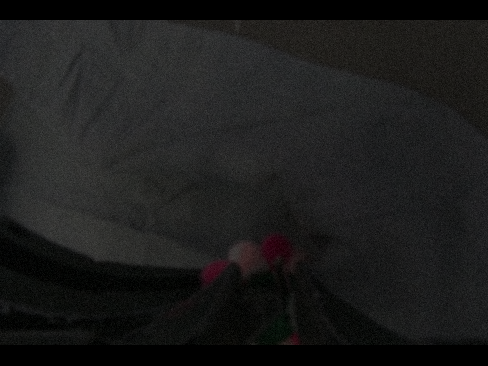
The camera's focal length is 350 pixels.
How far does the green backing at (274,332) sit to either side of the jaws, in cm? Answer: right: 0.3
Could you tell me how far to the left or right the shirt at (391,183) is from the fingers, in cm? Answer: right: 5.5
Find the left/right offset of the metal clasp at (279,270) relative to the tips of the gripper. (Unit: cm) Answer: right: 0.5
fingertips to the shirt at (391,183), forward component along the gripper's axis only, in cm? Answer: 3.0
